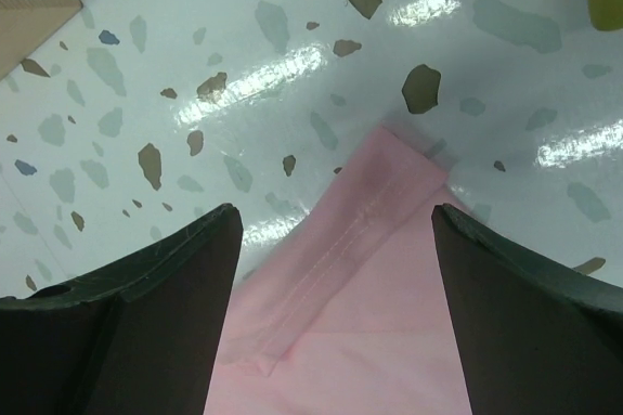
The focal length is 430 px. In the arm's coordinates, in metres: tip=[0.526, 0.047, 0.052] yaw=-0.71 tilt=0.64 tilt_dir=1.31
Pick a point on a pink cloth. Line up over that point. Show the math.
Pink cloth: at (338, 328)
Where the gripper would land: (362, 179)
Gap right in the image: about -0.013 m
Gap up in the image: about -0.085 m
Image right, in the arm's axes = (cos(yaw), sin(yaw)) = (cos(-0.71), sin(-0.71)) = (0.758, -0.652)
Image up, in the arm's axes = (-sin(yaw), cos(yaw)) = (0.652, 0.758)
Move = gap right * image right + gap up * image up = -0.013 * (0.758, -0.652) + (-0.085) * (0.652, 0.758) = (-0.065, -0.056) m
Target = tip + move = (0.526, 0.047) + (-0.065, -0.056) = (0.461, -0.009) m
Distance to move = sqrt((-0.065)^2 + (-0.056)^2) = 0.086 m
Already lined up (within 0.02 m)? 0.086 >= 0.02, so no
